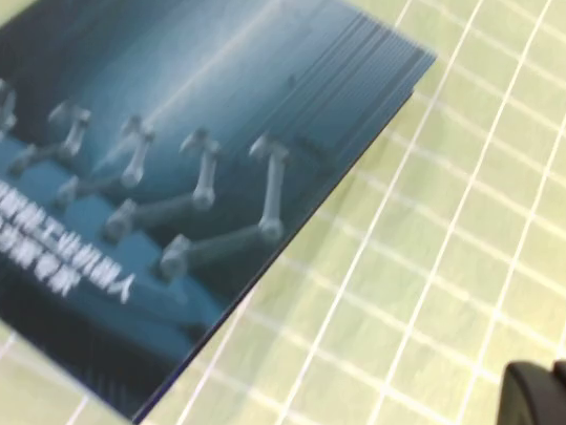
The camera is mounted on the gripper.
<question>Find a book and give the pixel.</question>
<answer>(159, 163)</answer>
<question>Find the distance between the surface at (68, 252) and the camera. (Unit: centimeters) No need to be exact.</question>
<answer>33</answer>
